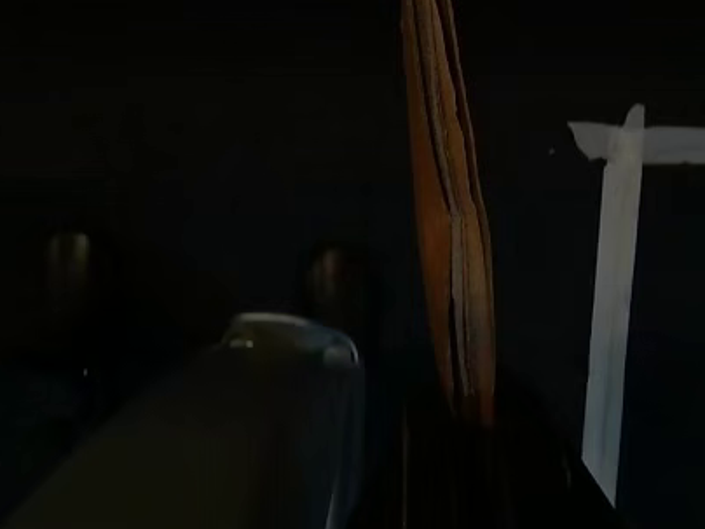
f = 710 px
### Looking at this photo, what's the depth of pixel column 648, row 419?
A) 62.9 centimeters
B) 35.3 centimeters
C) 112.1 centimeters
A) 62.9 centimeters

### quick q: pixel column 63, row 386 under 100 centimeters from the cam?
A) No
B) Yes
B) Yes

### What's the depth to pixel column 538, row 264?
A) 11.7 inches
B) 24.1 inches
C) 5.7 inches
B) 24.1 inches

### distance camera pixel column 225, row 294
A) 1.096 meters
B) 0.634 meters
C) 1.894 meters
B) 0.634 meters

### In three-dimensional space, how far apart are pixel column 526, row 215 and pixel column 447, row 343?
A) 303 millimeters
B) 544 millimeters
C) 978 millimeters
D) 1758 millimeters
B) 544 millimeters

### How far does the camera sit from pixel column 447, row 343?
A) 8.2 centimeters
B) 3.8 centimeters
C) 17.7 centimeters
A) 8.2 centimeters

